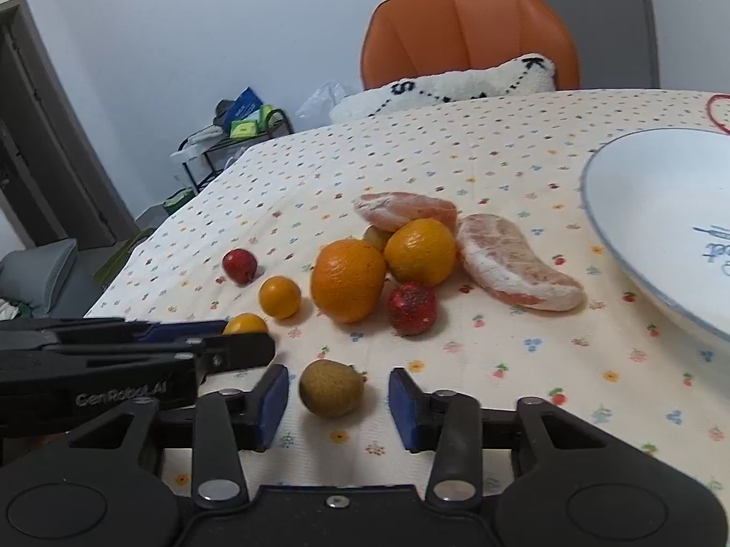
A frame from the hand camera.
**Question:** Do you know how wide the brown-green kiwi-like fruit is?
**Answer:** Maybe 2.8cm.

